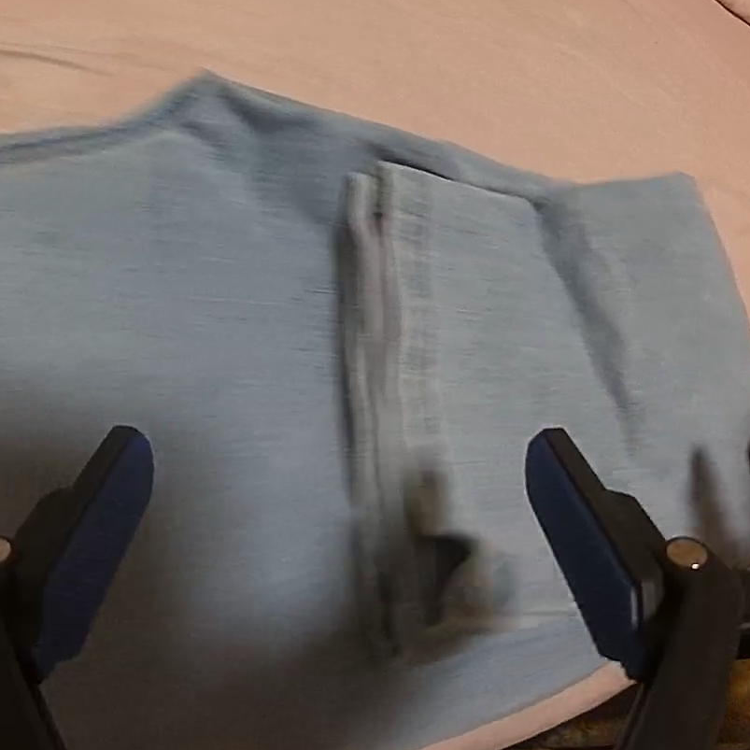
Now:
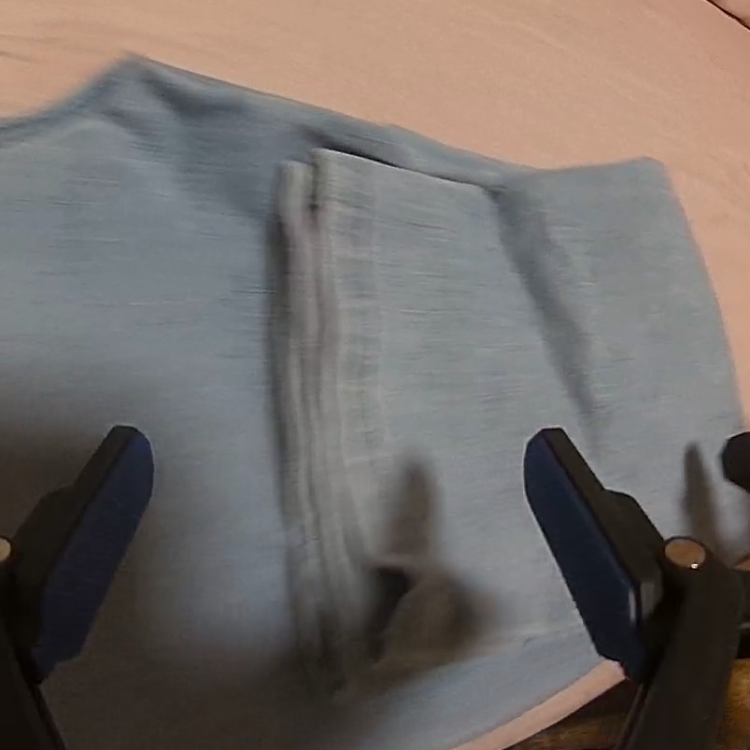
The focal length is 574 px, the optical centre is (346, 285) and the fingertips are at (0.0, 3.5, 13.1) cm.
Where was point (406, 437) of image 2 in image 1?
[462, 425]
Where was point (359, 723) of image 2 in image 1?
[411, 692]
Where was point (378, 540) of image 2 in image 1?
[436, 516]
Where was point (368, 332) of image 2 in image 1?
[428, 329]
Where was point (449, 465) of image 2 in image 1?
[500, 452]
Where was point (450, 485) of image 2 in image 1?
[501, 469]
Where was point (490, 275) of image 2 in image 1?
[536, 279]
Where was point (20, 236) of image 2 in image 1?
[106, 236]
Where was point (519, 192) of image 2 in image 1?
[560, 205]
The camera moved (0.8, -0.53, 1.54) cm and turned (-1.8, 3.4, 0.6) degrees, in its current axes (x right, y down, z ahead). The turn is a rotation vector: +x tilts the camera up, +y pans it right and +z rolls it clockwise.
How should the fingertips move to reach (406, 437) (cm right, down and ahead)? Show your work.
Match in image 1: (462, 425)
Lens distortion: small
Corrected for the turn = (462, 425) rotated by (1.8, -3.4, -0.6) degrees = (428, 404)
Shift in y = 404 − 437 = -33 px
Pixels from centre = 404 − 285 = 119 px
Depth = (focal length × move down − pixels from centre × move ahead) / shift = (574 × (-0.53) − 119 × 1.54) / (-33) = (-304.22 − 183.26) / (-33) = -487.48 / (-33) = 14.8 cm
Right of the camera = (x − centre x) × depth / focal length = (406 − 346) × 14.8 / 574 = 1.5 cm
Down from the camera = (y − centre y) × depth / focal length = (437 − 285) × 14.8 / 574 = 3.9 cm
From the fingertips = (right, down, depth) − fingertips = (1.5, 3.9, 14.8) − (0.0, 3.5, 13.1) = (1.5, 0.4, 1.7) cm
Between the fingers? no
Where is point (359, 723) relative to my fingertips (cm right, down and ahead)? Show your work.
Match in image 1: (411, 692)
Lens distortion: too large to triangulate
Estimated depth ≈ 11.7 cm
Right of the camera ≈ 0.3 cm
Down from the camera ≈ 11.4 cm
From the fingertips = (right, down, depth) − fingertips = (0.3, 11.4, 11.7) − (0.0, 3.5, 13.1) = (0.3, 7.9, -1.4) cm
Between the fingers? no
